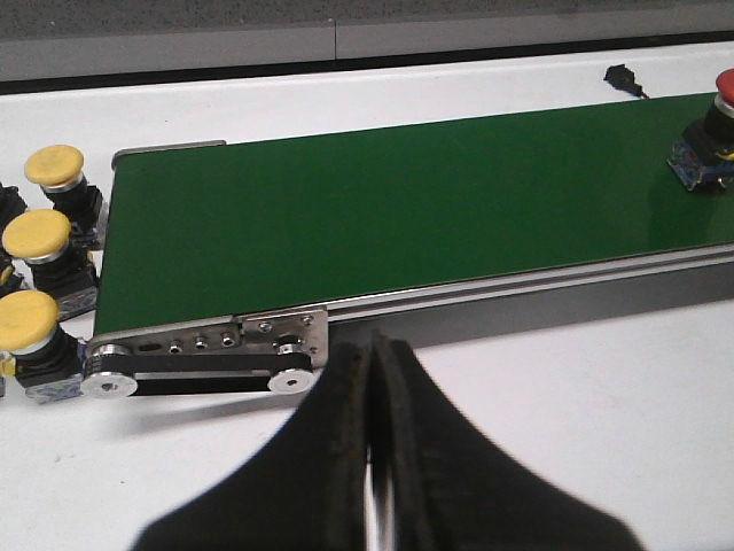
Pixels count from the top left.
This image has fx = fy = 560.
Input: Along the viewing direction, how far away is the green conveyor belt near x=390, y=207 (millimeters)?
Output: 374 millimeters
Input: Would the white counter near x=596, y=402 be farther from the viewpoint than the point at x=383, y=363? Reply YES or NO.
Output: YES
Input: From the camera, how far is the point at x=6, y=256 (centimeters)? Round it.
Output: 39 centimeters
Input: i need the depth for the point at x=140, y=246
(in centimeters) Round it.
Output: 35 centimeters
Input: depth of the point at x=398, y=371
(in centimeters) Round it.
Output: 10 centimeters
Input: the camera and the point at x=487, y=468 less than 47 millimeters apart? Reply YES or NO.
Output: NO
